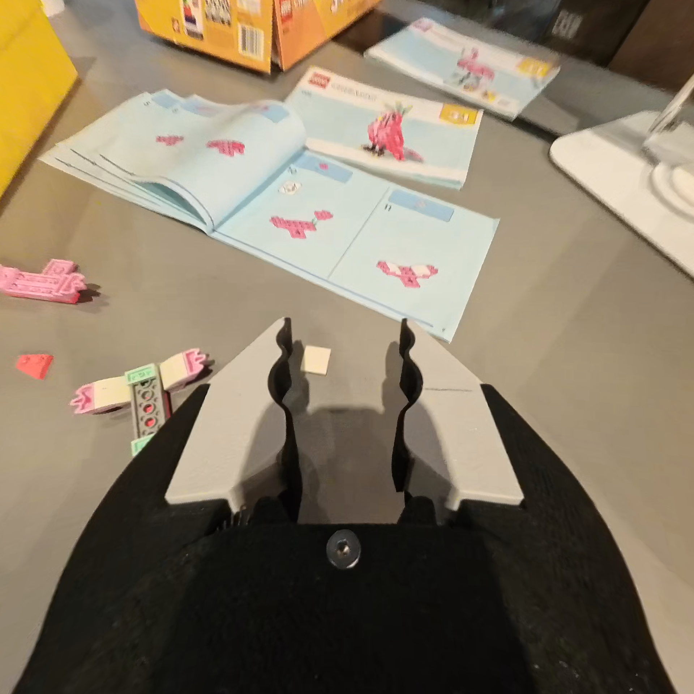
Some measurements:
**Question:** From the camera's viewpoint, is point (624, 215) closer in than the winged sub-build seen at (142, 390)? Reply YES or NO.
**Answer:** NO

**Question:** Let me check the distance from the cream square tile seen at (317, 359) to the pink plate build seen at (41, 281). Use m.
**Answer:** 0.195 m

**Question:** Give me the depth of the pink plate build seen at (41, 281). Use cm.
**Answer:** 19.6 cm

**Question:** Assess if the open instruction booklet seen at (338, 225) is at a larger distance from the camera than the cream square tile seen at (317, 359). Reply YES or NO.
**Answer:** YES

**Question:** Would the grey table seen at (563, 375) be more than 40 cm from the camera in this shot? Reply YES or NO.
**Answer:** NO

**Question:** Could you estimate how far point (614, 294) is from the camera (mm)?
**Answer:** 212 mm

